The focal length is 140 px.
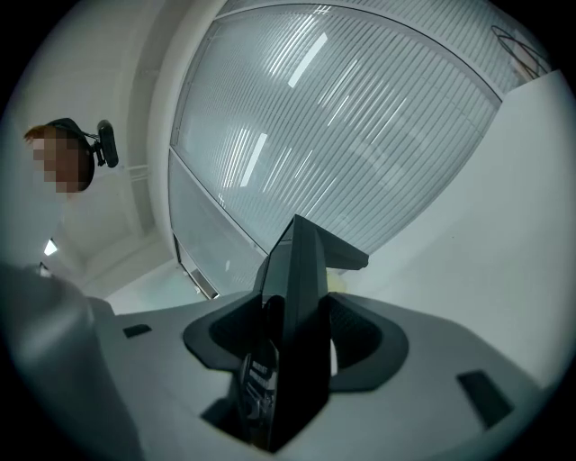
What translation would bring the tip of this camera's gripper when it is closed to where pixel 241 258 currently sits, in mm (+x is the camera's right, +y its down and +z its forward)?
(-292, 147, 686)

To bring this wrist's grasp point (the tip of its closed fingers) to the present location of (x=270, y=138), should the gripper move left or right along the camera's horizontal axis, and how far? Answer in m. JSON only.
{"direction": "left", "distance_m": 0.069}

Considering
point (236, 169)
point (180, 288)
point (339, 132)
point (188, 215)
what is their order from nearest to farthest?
point (339, 132)
point (236, 169)
point (188, 215)
point (180, 288)

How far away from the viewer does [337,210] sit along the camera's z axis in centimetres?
44.7

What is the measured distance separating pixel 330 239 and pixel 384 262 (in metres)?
0.286

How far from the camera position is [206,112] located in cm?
55.2

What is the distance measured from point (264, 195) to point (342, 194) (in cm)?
31.4

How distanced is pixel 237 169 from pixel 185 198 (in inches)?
26.53

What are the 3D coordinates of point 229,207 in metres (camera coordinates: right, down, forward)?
(-0.323, -0.099, 0.686)

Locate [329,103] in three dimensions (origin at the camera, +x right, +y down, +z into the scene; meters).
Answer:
(0.120, -0.376, 0.323)

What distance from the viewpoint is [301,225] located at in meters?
0.124

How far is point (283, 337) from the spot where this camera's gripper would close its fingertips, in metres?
0.042

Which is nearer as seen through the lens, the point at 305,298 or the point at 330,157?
the point at 305,298

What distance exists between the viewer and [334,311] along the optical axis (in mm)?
79

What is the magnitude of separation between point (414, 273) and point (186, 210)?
1364mm

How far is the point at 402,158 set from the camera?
11.58 inches

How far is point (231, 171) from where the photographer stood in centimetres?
59.7

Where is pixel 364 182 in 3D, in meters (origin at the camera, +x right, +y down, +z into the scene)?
(0.225, -0.133, 0.372)

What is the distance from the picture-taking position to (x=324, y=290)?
0.313 ft

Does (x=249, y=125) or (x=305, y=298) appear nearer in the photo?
(x=305, y=298)

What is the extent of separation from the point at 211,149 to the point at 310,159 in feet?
1.866

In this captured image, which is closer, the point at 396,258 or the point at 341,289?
the point at 396,258

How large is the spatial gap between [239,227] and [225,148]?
0.402 metres

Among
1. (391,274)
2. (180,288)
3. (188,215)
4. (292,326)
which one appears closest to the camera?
(292,326)

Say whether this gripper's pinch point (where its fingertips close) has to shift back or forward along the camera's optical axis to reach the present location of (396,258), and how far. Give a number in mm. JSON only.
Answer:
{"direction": "forward", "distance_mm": 179}

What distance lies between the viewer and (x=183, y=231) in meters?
1.181

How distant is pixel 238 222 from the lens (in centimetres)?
69.2
